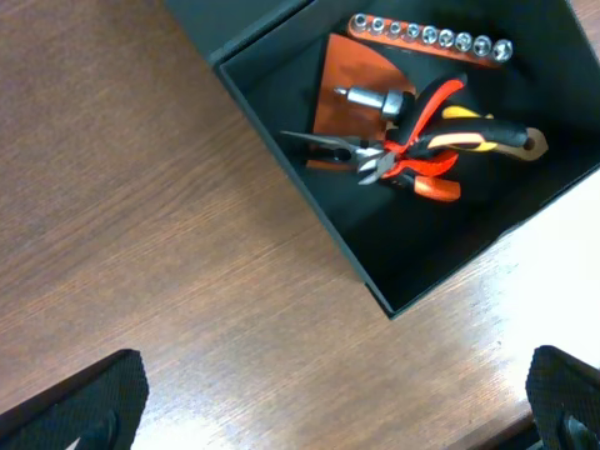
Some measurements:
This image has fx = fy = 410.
What is the true 3D distance from the point at column 481, row 198 to the point at column 158, row 154? Tell me briefly.
Answer: Around 25.4 cm, point to point.
please estimate depth for the point at column 65, row 248
Tell me briefly.
Answer: 32.0 cm.
Give me the depth of the point at column 158, row 154. Tell me briefly.
Answer: Looks like 31.2 cm.
What's the 3D distance the point at column 336, row 154 to the point at column 345, row 186? Tell me briefly.
Answer: About 3.0 cm apart.
I need the actual distance from the point at column 333, row 361 to the point at column 65, row 248, not the on-screen one. Tell me briefly.
Answer: Around 22.5 cm.
How far back from the lens is the point at column 333, row 361? Tell me briefly.
Answer: Looks like 33.7 cm.
i need the depth for the point at column 474, row 309
Answer in a sentence.
Answer: I'd estimate 33.4 cm.
Tell me how far into the scene the point at column 336, row 154 sits, measured from the camera. Tell me briefly.
Answer: 29.7 cm or so.
